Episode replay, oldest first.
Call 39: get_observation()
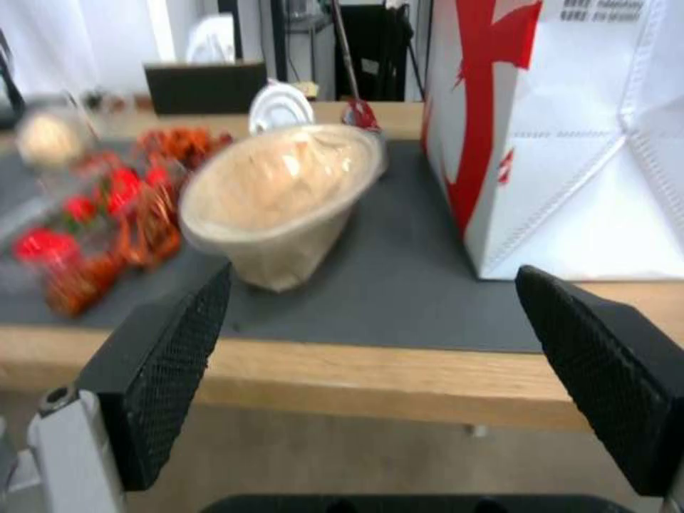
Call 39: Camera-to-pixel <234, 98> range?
72.1 cm
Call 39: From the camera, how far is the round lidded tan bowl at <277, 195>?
35.0 cm
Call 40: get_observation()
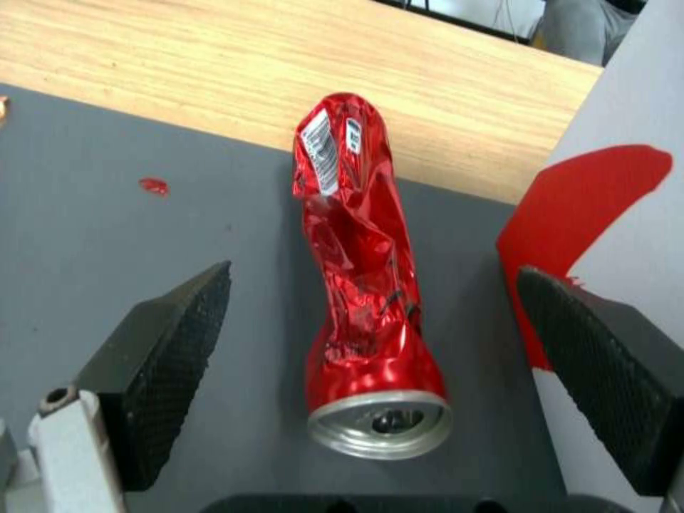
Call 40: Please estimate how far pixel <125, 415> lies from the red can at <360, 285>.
7.7 cm
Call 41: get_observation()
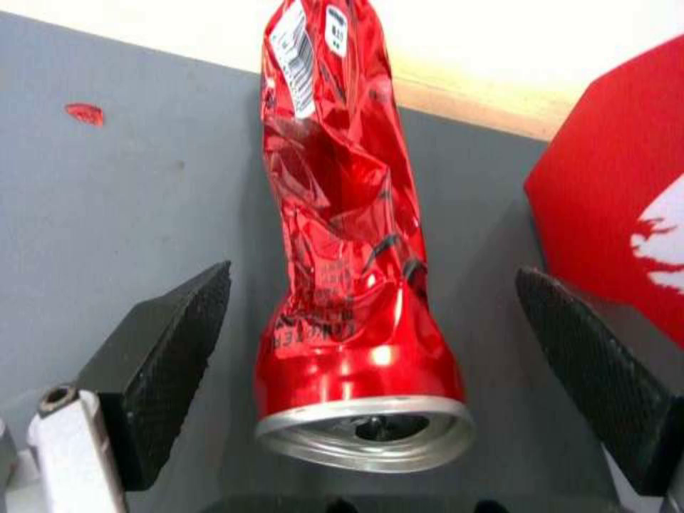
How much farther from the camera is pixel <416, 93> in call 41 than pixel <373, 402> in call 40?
10.0 cm
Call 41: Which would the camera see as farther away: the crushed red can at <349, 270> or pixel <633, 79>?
pixel <633, 79>
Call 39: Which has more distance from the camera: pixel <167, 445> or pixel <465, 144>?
pixel <465, 144>
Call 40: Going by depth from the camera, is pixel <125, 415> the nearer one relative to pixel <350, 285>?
yes
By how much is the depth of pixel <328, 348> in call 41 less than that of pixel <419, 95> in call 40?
23.7 cm
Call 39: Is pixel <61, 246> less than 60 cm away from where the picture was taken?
yes
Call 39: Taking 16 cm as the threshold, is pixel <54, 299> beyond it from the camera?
yes
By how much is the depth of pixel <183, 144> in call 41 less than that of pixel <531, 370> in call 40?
2.5 cm
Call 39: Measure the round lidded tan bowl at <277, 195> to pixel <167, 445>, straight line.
28.4 cm
